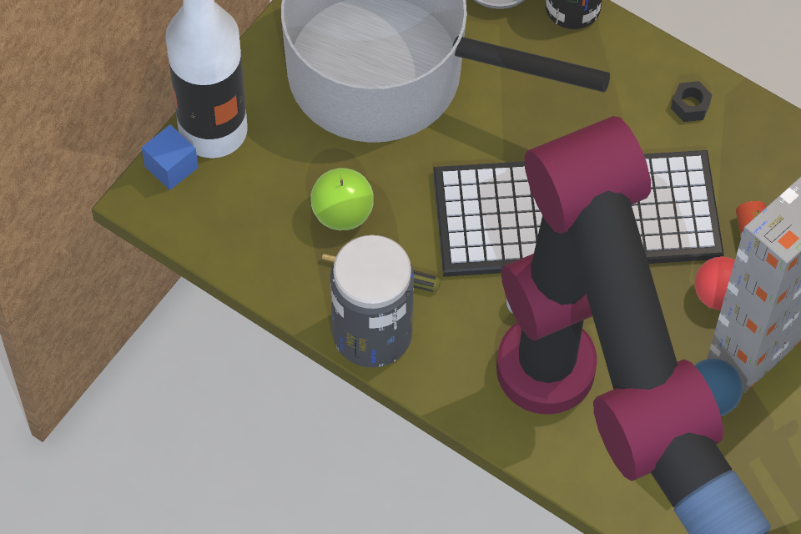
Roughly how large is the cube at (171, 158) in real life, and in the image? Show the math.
Physical size ≈ 5.5 cm
Edge pixels: (154, 137), (185, 176)
Apparent size = √((185 − 154)² + (176 − 137)²) = 50 px
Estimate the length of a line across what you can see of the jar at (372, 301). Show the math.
Physical size ≈ 8.1 cm
Edge pixels: (331, 301), (412, 301)
Apparent size = 412 − 331 = 81 px
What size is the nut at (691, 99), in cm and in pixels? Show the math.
Physical size ≈ 4.8 cm
Edge pixels: (683, 121), (698, 82)
Apparent size = √((698 − 683)² + (121 − 82)²) = 42 px
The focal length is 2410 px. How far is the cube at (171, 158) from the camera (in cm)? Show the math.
Depth = focal length × physical size / apparent size = 2410 × 5.5 / 50 = 265.1 cm
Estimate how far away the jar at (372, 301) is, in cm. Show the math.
Depth = focal length × physical size / apparent size = 2410 × 8.1 / 81 = 241.0 cm
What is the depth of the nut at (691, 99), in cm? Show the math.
Depth = focal length × physical size / apparent size = 2410 × 4.8 / 42 = 275.4 cm
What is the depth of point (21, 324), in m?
3.126
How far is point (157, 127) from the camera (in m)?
3.165
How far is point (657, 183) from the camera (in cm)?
260.4
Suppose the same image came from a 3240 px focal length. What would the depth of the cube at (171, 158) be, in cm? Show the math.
Depth = focal length × physical size / apparent size = 3240 × 5.5 / 50 = 356.4 cm
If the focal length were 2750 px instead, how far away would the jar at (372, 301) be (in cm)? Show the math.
Depth = focal length × physical size / apparent size = 2750 × 8.1 / 81 = 275.0 cm
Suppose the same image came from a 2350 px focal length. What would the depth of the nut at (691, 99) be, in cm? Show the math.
Depth = focal length × physical size / apparent size = 2350 × 4.8 / 42 = 268.6 cm
